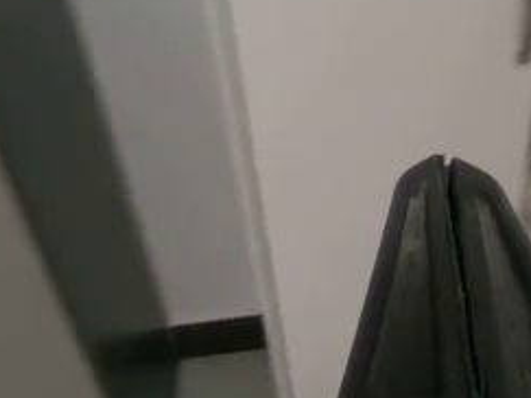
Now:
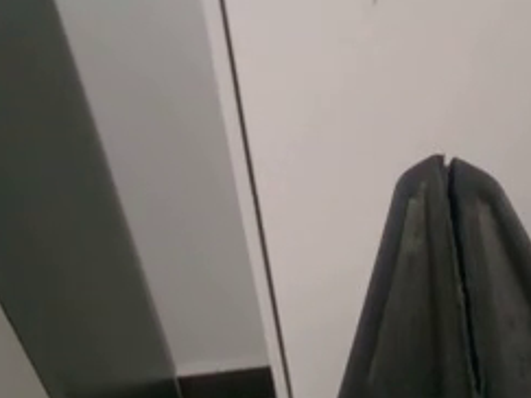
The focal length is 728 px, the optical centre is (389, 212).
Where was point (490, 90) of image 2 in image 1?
[439, 21]
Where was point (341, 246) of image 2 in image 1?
[319, 162]
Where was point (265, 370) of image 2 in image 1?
[257, 319]
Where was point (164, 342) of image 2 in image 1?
[160, 293]
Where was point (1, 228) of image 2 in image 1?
[25, 152]
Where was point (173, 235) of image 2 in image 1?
[167, 187]
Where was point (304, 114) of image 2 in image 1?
[285, 41]
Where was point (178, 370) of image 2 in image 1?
[171, 320]
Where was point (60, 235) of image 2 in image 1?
[71, 171]
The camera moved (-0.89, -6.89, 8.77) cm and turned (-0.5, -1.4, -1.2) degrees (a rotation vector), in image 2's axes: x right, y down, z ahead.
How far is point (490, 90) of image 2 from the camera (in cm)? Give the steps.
Same point in image 1: (439, 21)
Lens distortion: small
With the camera's turn undone = (439, 21) rotated by (0.5, 1.4, 1.2) degrees = (461, 15)
Disparity in y = 15 − 90 = -75 px
Pixels from centre = 15 − 212 = -197 px
Depth = (focal length × move down − pixels from centre × move ahead) ÷ disparity = (728 × (-6.89) − (-197) × 8.77) ÷ (-75) = (-5015.92 − (-1727.69)) ÷ (-75) = -3288.23 ÷ (-75) = 43.8 cm
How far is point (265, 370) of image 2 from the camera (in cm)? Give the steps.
Same point in image 1: (257, 319)
Lens distortion: small
With the camera's turn undone = (257, 319) rotated by (0.5, 1.4, 1.2) degrees = (273, 310)
Disparity in y = 310 − 370 = -60 px
Pixels from centre = 310 − 212 = 98 px
Depth = (focal length × move down − pixels from centre × move ahead) ÷ disparity = (728 × (-6.89) − 98 × 8.77) ÷ (-60) = (-5015.92 − 859.46) ÷ (-60) = -5875.38 ÷ (-60) = 97.9 cm
